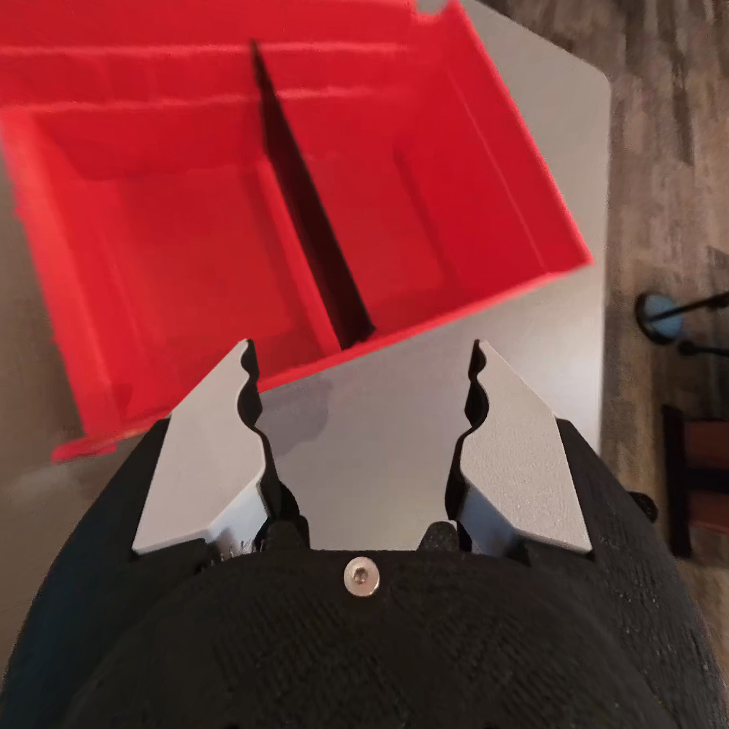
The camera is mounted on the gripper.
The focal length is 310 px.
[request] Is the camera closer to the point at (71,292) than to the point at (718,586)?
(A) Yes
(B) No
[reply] (A)
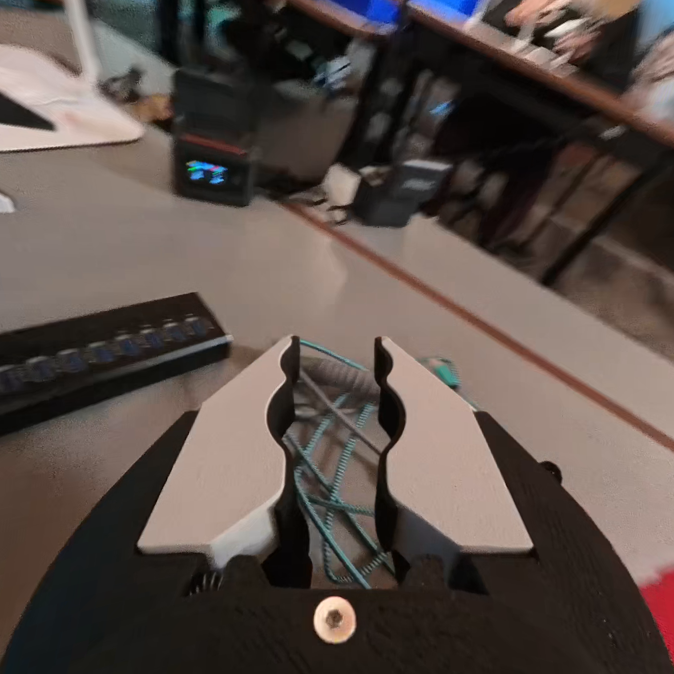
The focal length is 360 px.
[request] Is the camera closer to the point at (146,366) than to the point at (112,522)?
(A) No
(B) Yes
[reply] (A)
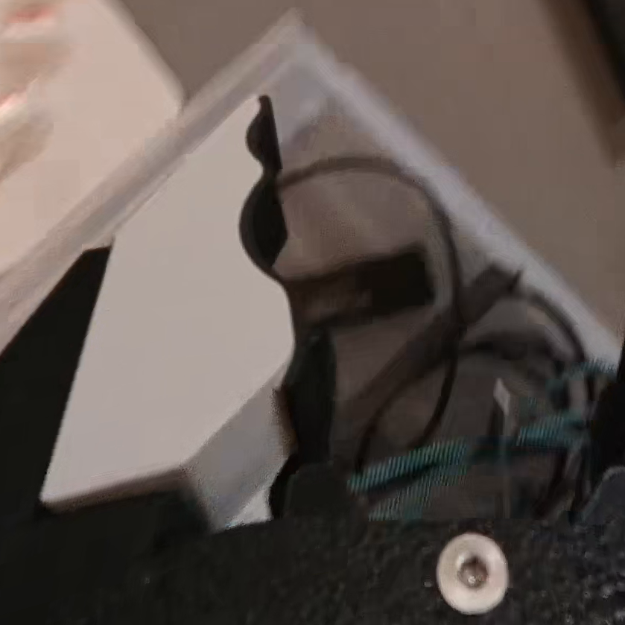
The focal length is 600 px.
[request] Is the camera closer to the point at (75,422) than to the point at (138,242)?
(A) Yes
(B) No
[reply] (A)
